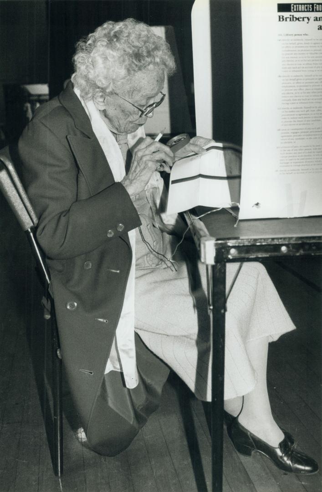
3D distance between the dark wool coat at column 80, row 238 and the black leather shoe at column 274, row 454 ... 0.75 m
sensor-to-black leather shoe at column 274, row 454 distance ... 2.02 m
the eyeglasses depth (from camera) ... 1.99 m
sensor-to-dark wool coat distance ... 1.82 m
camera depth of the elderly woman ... 2.09 m
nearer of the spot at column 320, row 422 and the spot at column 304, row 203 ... the spot at column 304, row 203
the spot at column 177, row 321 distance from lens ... 1.95 m
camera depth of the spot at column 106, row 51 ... 1.91 m
